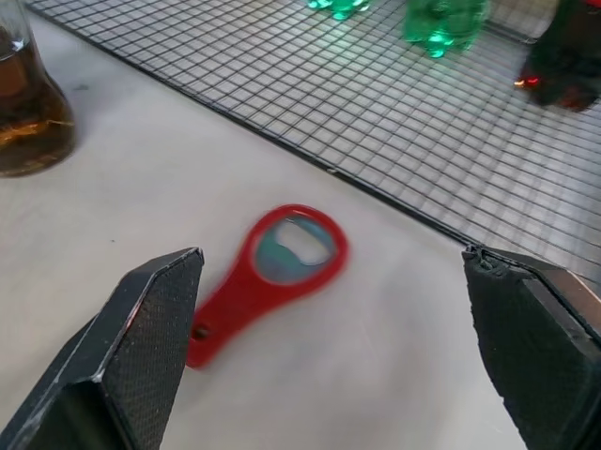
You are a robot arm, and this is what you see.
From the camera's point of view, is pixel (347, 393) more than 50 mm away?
Yes.
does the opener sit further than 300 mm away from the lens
No.
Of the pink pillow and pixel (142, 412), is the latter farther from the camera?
This photo doesn't show any pink pillow.
